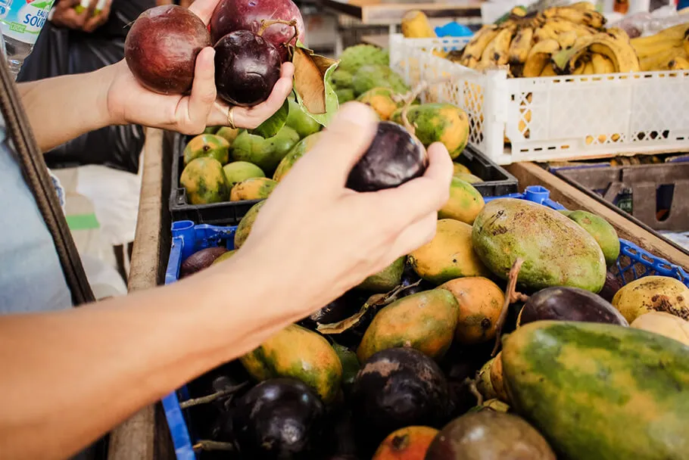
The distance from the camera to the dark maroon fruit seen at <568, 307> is 0.739 m.
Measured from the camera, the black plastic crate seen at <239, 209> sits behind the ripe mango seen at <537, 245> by 0.248 m.
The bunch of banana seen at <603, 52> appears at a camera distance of 1.382 m.
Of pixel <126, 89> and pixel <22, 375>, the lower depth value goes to pixel <22, 375>.
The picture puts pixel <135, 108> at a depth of 0.918 m.
